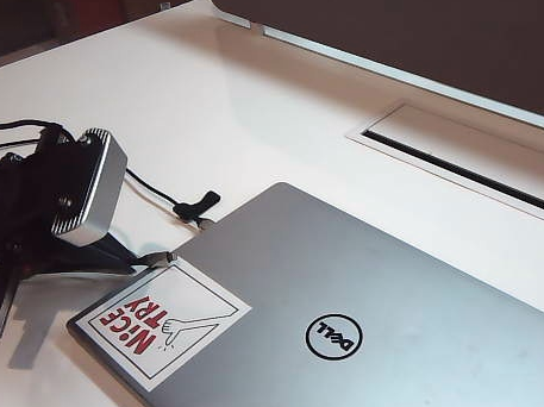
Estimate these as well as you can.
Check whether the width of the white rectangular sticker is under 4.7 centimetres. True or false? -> False
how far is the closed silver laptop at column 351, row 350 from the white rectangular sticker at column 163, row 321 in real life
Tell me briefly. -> Estimated: 13.9 centimetres.
